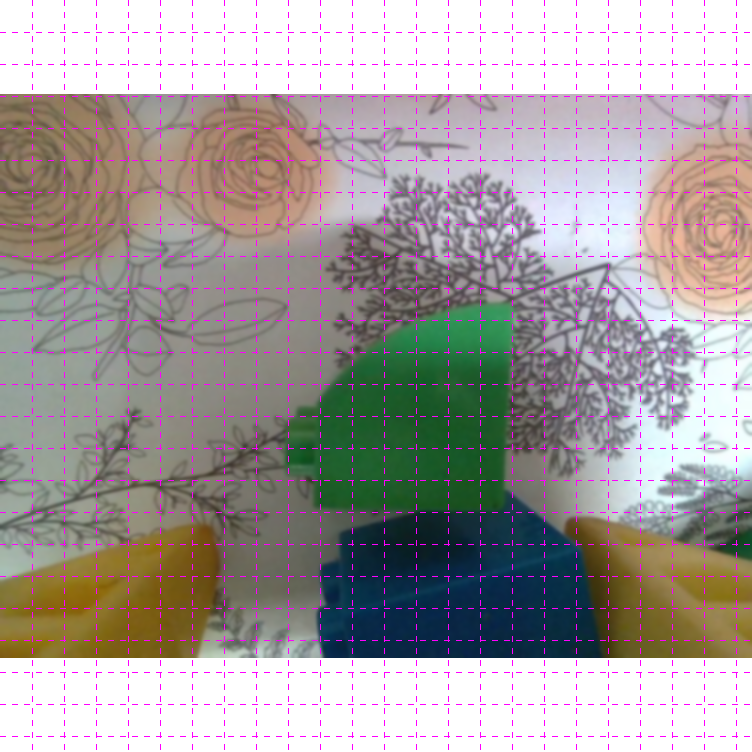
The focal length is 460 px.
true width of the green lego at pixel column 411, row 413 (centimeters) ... 2.9
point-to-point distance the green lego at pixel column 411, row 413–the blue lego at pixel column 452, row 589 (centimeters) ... 2.8
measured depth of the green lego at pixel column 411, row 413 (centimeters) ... 6.7
